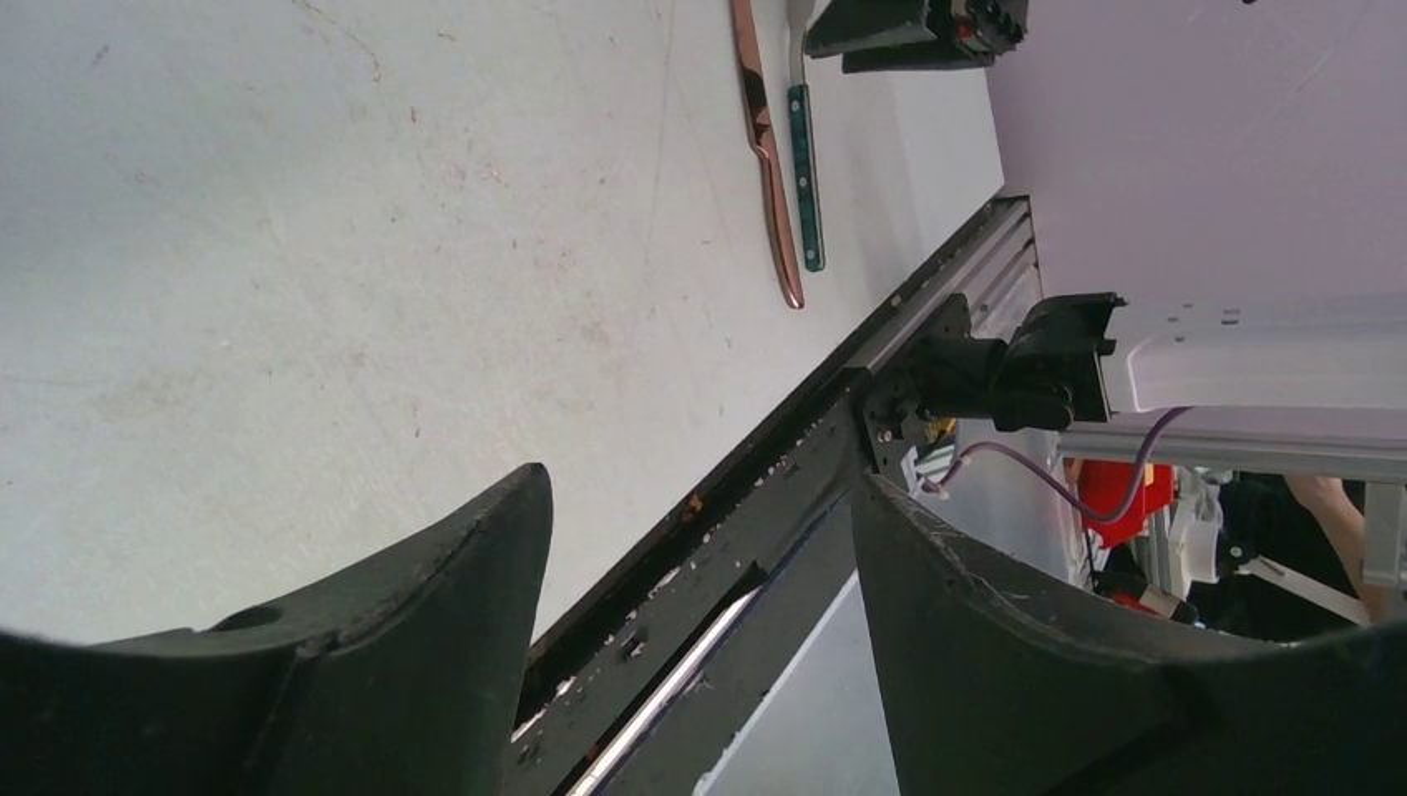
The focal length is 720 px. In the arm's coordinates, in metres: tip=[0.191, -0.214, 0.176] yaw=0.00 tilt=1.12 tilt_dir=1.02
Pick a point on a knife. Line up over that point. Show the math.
Knife: at (745, 53)
Going straight down, the gripper lands at: (367, 447)
Error right in the image ≈ 0.215 m
Error up in the image ≈ 0.218 m
Image right, in the arm's axes = (cos(yaw), sin(yaw)) = (cos(0.00), sin(0.00)) = (1.000, 0.000)
Image up, in the arm's axes = (-sin(yaw), cos(yaw)) = (0.000, 1.000)
Move = error right · image right + error up · image up = 0.215 · (1.000, 0.000) + 0.218 · (0.000, 1.000) = (0.215, 0.218) m
Goal = tip + move = (0.191, -0.214) + (0.215, 0.218) = (0.406, 0.004) m
Distance to move = √(0.215² + 0.218²) = 0.306 m
Lined up already (within 0.02 m)? 0.306 ≥ 0.02, so no
